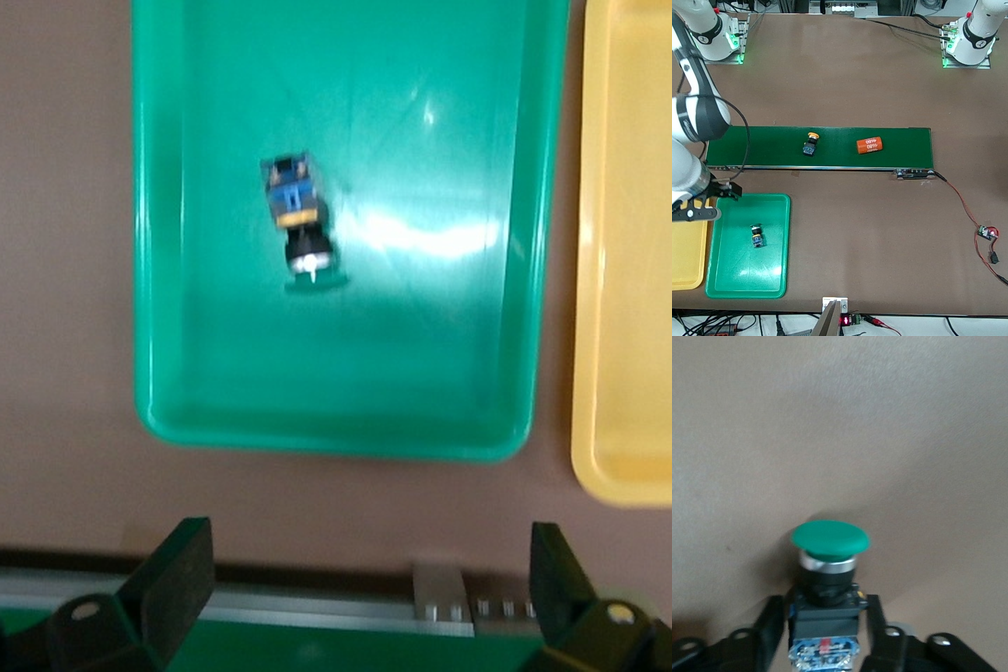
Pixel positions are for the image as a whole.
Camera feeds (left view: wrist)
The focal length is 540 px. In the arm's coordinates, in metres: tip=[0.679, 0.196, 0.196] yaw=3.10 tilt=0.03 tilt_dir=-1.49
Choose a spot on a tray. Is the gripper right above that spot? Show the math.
Tray: pixel (423, 378)
Going straight down, the gripper lands at: (394, 401)
Error right in the picture ≈ 0.019 m
Error up in the picture ≈ 0.016 m
Picture right, in the arm's axes = (cos(yaw), sin(yaw)) = (cos(3.10), sin(3.10)) = (-0.999, 0.042)
Picture up, in the arm's axes = (-sin(yaw), cos(yaw)) = (-0.042, -0.999)
Move = error right · picture right + error up · picture up = 0.019 · (-0.999, 0.042) + 0.016 · (-0.042, -0.999) = (-0.020, -0.015) m
New position = tip + move = (0.679, 0.196) + (-0.020, -0.015) = (0.659, 0.181) m
Length of the move = √((-0.020)² + (-0.015)²) = 0.025 m
Lined up (within 0.02 m)? 0.025 ≥ 0.02, so no
